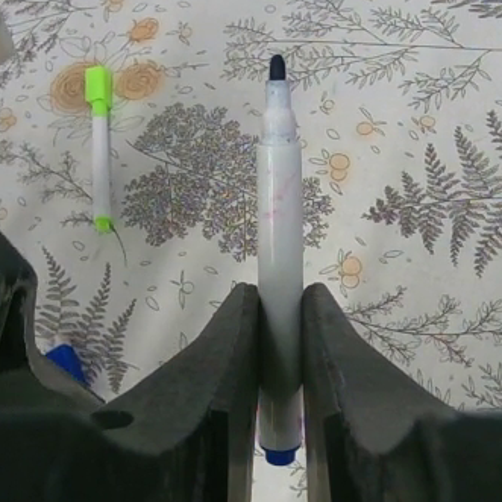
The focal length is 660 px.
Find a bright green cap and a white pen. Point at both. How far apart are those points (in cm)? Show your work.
Bright green cap: at (96, 75), depth ≈ 40.0 cm
White pen: at (279, 138), depth ≈ 12.9 cm
Offset in the image plane ≈ 13.4 cm
Depth offset = 40.0 - 12.9 = 27.1 cm
Distance = √(offset in the image plane² + depth offset²) = √(13.4² + 27.1²) = 30.2 cm
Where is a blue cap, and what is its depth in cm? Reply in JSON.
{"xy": [279, 454], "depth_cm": 13.7}
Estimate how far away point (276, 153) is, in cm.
12.9
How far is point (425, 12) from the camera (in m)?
0.38
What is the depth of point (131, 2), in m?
0.43
